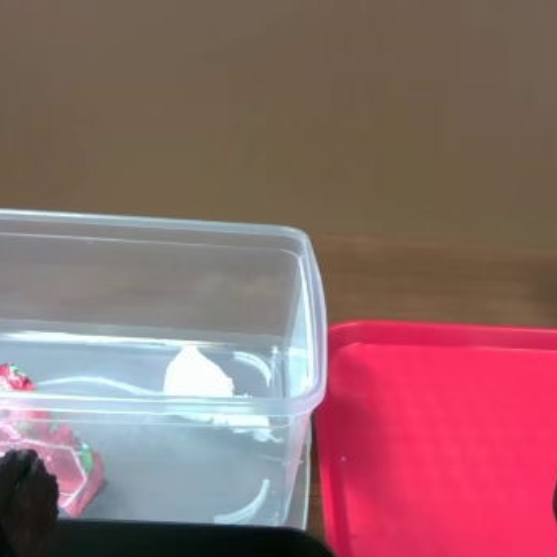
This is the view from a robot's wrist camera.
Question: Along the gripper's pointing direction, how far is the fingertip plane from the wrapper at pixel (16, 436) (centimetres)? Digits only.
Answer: 9.7

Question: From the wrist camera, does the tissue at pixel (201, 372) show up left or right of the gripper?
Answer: left

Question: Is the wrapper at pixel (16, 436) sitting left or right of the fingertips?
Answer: left

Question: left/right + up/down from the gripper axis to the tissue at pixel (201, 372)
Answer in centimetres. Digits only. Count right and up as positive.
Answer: -6.6, -11.8

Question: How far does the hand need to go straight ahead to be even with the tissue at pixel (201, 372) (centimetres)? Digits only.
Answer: 20.3

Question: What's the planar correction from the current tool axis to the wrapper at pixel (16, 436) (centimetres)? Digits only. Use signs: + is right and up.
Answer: -12.0, -7.7

